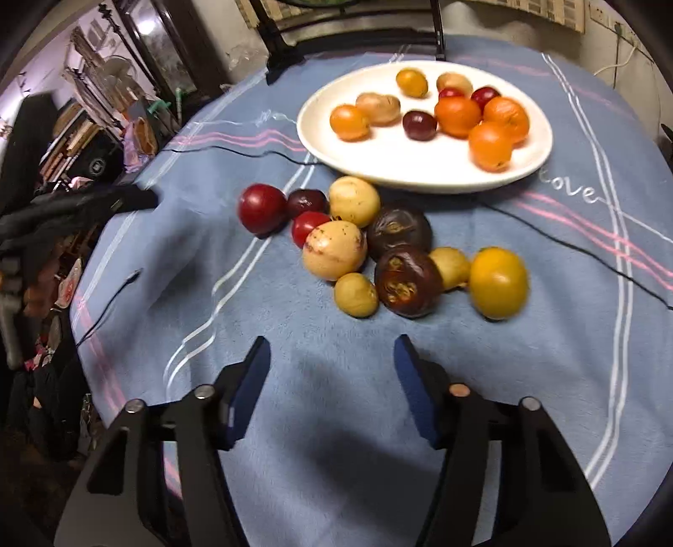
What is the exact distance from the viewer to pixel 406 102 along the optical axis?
24.5 cm

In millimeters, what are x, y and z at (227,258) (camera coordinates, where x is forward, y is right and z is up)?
(214, -93, 14)

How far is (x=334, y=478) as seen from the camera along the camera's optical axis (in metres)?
0.117

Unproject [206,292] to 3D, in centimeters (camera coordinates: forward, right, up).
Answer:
(20.4, -10.9, -1.5)

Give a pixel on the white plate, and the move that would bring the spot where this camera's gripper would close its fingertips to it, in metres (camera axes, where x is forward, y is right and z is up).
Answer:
(404,168), offset (0.069, 0.058, 0.125)

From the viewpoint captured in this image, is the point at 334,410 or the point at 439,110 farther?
the point at 439,110

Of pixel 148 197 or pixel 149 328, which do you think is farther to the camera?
pixel 149 328

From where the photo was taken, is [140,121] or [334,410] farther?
[140,121]

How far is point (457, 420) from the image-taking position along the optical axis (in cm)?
6.1

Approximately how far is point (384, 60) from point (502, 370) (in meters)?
0.493

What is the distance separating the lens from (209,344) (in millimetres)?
180

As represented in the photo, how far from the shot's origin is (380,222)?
16.7 cm

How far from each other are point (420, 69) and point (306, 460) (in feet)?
1.385

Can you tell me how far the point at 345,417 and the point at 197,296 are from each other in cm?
15.8

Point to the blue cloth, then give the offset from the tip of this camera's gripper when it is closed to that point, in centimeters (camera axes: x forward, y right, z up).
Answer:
[337, 358], offset (2.4, 0.1, -1.5)

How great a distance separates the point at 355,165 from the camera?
0.210 metres

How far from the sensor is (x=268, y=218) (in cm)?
19.6

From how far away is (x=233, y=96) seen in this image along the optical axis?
16.37 inches

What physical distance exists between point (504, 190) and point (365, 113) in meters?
0.145
